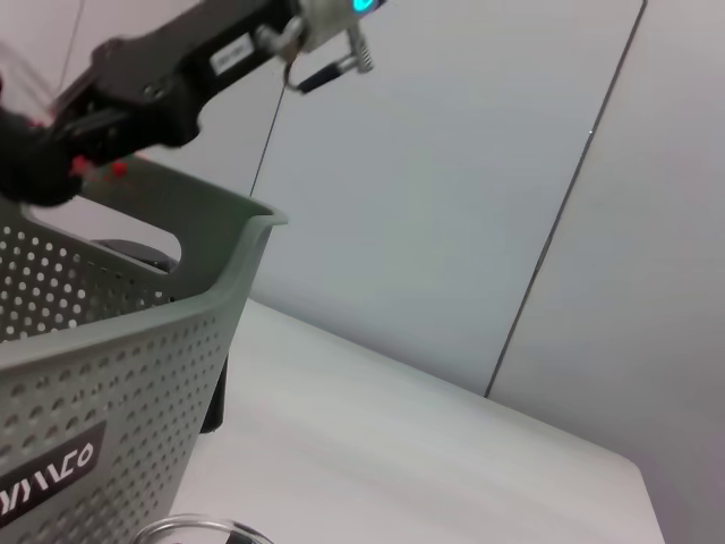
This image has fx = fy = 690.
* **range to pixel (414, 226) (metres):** 0.89
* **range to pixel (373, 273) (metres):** 0.91
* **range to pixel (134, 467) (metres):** 0.30
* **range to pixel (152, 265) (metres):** 0.47
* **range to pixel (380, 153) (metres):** 0.89
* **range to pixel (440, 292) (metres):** 0.89
